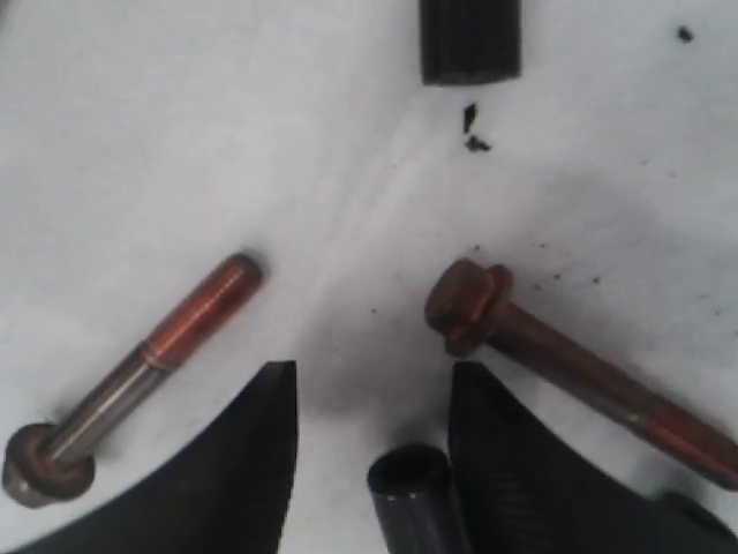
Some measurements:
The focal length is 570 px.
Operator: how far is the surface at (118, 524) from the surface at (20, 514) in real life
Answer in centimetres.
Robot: 10.1
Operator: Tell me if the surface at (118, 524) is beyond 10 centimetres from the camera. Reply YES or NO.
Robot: NO
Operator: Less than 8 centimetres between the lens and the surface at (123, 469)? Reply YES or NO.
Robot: NO
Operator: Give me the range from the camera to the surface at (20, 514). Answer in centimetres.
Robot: 14.0
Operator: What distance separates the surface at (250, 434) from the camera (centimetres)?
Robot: 8.6
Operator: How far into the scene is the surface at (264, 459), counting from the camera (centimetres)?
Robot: 8.8
